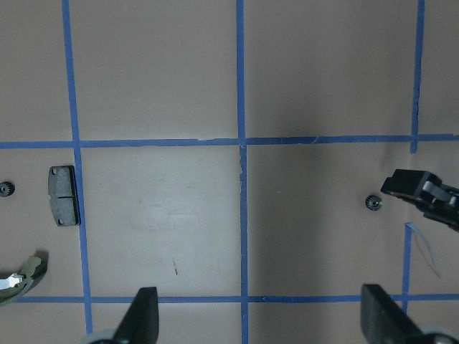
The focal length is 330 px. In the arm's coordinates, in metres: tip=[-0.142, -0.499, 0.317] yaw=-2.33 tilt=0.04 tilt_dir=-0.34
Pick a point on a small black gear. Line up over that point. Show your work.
Small black gear: pixel (374, 202)
Spot straight below the gripper: (245, 194)
Offset right in the picture ≈ 0.185 m
Offset up in the picture ≈ -0.013 m
Picture right, in the arm's axes = (cos(yaw), sin(yaw)) = (cos(-2.33), sin(-2.33)) = (-0.688, -0.725)
Picture up, in the arm's axes = (-sin(yaw), cos(yaw)) = (0.725, -0.688)
Move = offset right * picture right + offset up * picture up = 0.185 * (-0.688, -0.725) + (-0.013) * (0.725, -0.688) = (-0.137, -0.125) m
New position = tip + move = (-0.142, -0.499) + (-0.137, -0.125) = (-0.279, -0.624) m
Length of the move = sqrt((-0.137)^2 + (-0.125)^2) = 0.185 m
Lined up before moving (within 0.02 m)? 0.185 >= 0.02, so no
